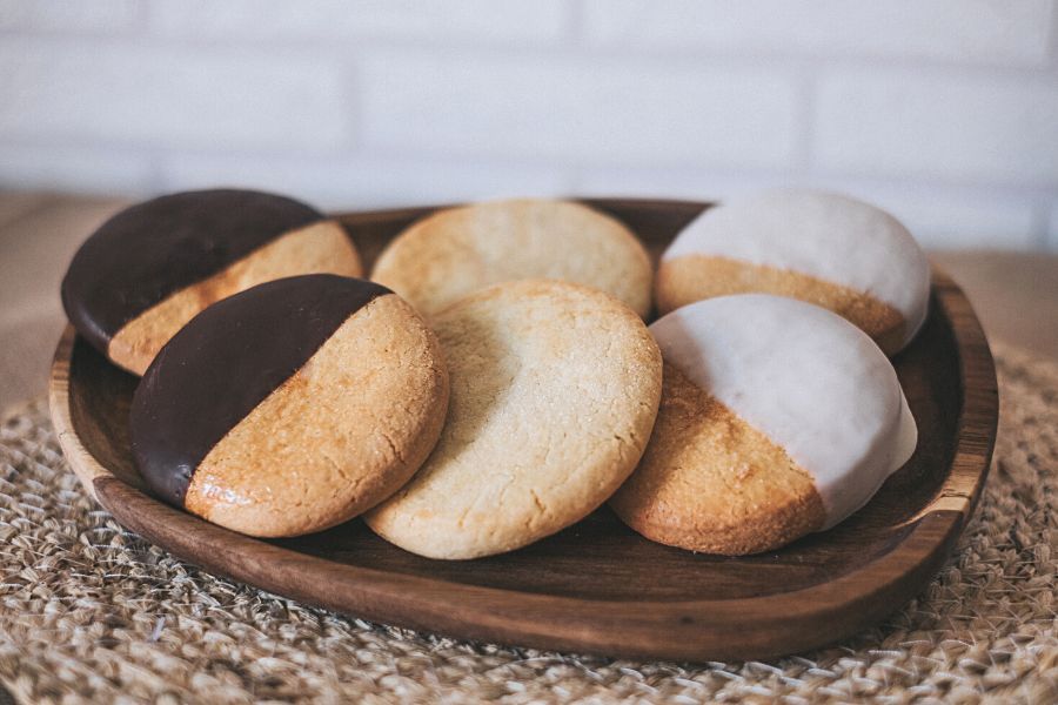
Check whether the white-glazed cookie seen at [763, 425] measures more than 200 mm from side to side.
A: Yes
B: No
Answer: B
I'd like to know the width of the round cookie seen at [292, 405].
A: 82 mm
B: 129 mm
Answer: A
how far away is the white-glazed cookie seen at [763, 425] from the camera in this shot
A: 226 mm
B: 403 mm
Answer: B
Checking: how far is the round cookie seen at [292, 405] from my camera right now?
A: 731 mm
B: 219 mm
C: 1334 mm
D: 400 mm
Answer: D
